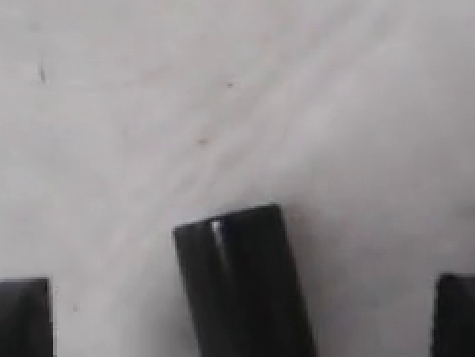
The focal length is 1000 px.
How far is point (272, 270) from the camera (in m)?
0.15
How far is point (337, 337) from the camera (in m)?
0.16
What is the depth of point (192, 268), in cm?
15.1
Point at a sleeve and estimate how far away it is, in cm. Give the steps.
Position in the image: (251, 341)
Edge pixels: (195, 341), (307, 315)
Size in the image = √((307 − 195)² + (341 − 315)²) = 115 px
Actual size ≈ 1.7 cm
Depth = focal length × actual size / size in the image = 1000 × 1.7 / 115 = 14.8 cm
